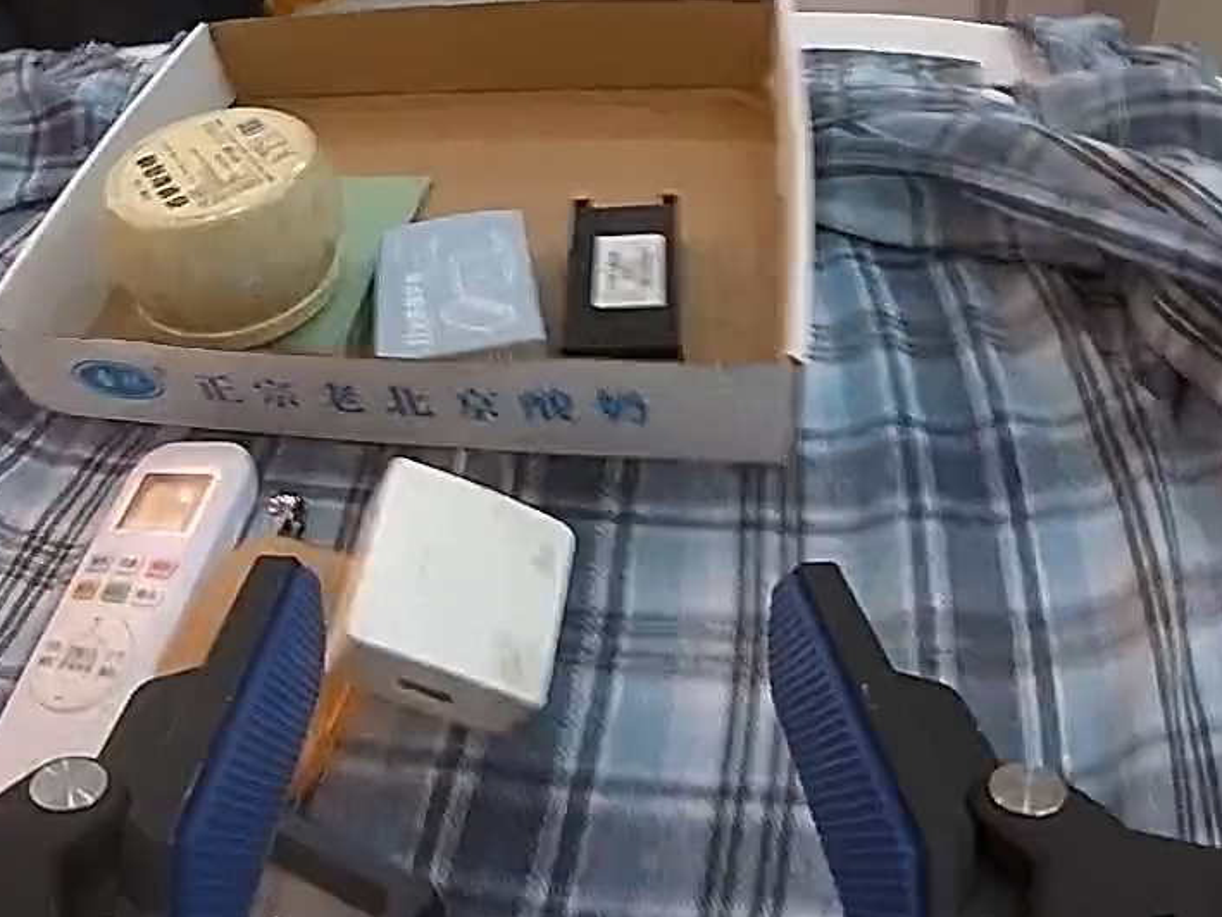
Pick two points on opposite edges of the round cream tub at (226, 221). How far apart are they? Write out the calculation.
True size: about 6.9 cm
Opposite edges: (107, 226), (343, 226)
Size in pixels = 343 - 107 = 236 px
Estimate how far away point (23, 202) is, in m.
0.420
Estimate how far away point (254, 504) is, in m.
0.271
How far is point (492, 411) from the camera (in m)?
0.272
